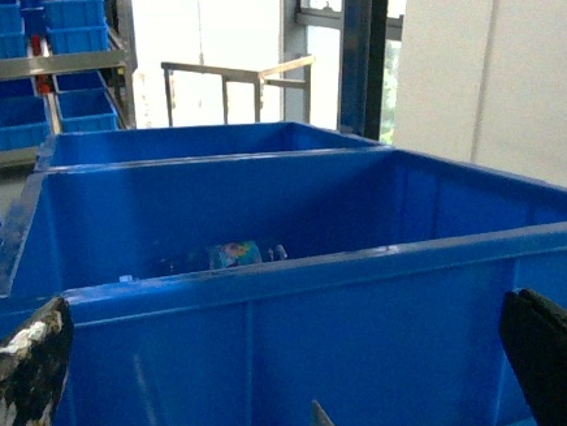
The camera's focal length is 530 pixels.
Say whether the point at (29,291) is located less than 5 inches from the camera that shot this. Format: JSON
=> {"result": false}
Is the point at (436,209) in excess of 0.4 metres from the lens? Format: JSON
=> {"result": true}
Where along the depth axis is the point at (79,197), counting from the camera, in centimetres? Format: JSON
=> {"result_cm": 57.4}
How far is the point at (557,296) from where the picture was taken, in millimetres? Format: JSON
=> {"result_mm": 403}
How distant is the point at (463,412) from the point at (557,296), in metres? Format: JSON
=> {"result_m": 0.110}
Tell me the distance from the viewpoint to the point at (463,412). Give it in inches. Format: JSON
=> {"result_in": 15.6}
